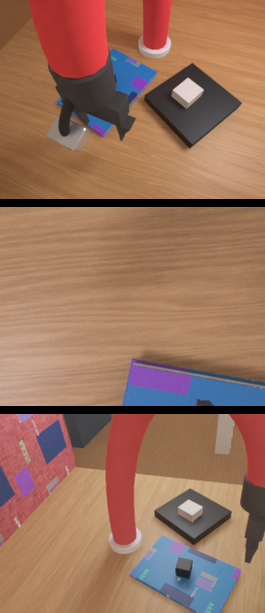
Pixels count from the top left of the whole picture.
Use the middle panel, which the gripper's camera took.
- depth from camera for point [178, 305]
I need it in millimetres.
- 149 millimetres
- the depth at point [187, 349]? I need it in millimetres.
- 154 millimetres
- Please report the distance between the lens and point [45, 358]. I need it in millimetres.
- 152 millimetres
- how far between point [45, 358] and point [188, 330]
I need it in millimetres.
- 88 millimetres
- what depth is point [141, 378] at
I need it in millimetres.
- 145 millimetres
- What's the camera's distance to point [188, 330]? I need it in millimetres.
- 152 millimetres
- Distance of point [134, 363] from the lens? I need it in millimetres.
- 152 millimetres
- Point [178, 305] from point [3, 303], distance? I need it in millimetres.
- 102 millimetres
